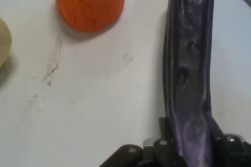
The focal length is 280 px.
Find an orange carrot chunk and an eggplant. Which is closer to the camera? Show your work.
Orange carrot chunk: pixel (87, 0), depth ≈ 23.4 cm
Eggplant: pixel (191, 81), depth ≈ 17.4 cm
Compare the depths: 17.4 < 23.4
Closer: eggplant
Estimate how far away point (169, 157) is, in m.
0.117
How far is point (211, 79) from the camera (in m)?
0.257
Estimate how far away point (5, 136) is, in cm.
23.0
